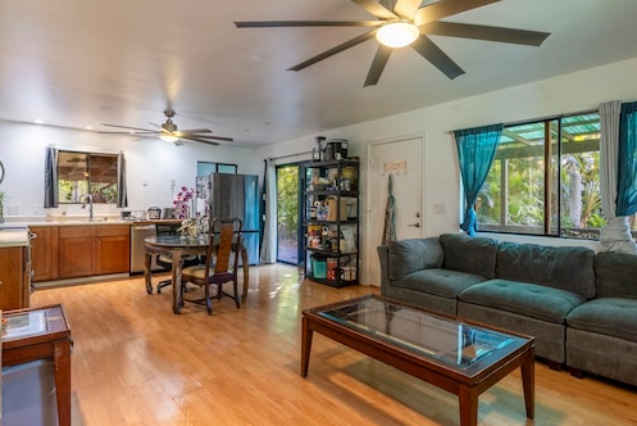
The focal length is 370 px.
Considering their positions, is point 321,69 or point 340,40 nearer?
point 340,40

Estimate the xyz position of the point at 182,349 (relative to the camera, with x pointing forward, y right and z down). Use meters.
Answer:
(3.14, -1.11, 1.13)

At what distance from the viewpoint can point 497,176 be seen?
3.92 m

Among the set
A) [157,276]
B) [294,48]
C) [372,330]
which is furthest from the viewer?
[157,276]

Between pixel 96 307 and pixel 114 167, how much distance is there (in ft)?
9.42

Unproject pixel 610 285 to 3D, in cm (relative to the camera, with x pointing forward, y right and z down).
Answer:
(279, 235, 58)

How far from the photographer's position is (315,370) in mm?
2712

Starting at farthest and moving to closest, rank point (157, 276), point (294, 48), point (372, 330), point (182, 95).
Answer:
point (157, 276) → point (182, 95) → point (294, 48) → point (372, 330)

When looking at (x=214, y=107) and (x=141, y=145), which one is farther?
(x=141, y=145)

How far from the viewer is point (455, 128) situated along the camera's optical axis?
4157mm

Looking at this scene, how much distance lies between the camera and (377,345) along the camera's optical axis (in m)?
2.07

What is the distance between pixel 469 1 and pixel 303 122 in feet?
12.9

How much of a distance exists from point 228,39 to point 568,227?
342 cm

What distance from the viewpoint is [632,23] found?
2.29m

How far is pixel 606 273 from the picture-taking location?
281 cm

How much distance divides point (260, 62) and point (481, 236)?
114 inches

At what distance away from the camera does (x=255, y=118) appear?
514cm

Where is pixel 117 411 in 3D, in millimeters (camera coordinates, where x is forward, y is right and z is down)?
(2283, -1183, 1173)

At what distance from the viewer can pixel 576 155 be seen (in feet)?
10.9

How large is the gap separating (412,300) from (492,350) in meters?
1.65

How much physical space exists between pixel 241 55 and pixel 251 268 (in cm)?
446

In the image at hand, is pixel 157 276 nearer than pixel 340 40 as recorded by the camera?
No

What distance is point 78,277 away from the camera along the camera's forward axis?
18.8 feet
